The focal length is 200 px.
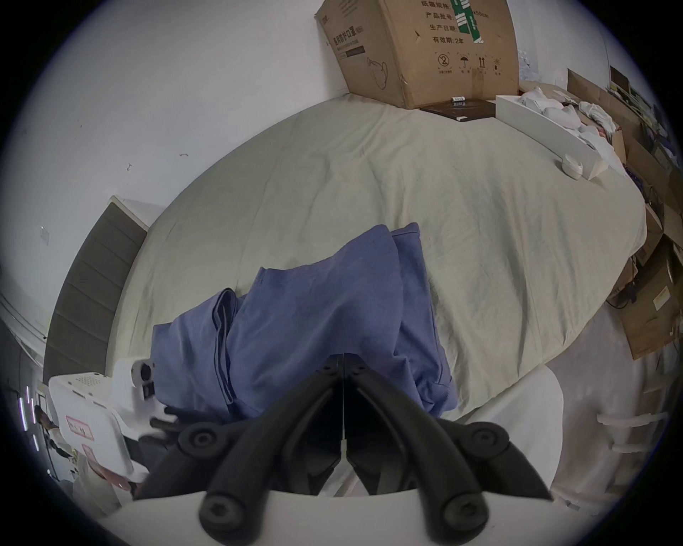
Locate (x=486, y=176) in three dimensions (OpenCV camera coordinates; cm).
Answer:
(20.5, -13.8, 21.6)

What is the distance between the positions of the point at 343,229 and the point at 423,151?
206 millimetres

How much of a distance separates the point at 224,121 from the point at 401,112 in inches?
33.76

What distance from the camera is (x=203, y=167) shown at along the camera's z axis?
2.770 feet

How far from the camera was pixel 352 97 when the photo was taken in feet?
2.15

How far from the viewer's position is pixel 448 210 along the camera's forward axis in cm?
20.9

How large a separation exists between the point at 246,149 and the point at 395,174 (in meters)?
0.73

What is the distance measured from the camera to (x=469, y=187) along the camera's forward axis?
216mm

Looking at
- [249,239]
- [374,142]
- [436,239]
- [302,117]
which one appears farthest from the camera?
[302,117]

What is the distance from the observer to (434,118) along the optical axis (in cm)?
34.6

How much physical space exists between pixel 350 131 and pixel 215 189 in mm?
462

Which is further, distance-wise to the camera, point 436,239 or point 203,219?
point 203,219

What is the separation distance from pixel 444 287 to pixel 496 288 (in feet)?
0.17

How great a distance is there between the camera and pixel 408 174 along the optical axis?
261 mm

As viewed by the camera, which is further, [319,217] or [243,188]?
[243,188]

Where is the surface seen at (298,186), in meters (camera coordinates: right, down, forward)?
(-0.077, -0.158, 0.338)

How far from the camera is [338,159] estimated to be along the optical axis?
34.2 cm

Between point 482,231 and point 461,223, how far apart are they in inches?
1.00

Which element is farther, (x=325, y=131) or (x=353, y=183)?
(x=325, y=131)

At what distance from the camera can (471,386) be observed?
0.12 metres

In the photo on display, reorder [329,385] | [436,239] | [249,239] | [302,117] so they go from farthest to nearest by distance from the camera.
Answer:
[302,117]
[249,239]
[436,239]
[329,385]

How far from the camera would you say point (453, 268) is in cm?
17.5

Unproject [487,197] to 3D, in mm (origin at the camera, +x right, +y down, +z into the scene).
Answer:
(183, -95, 199)
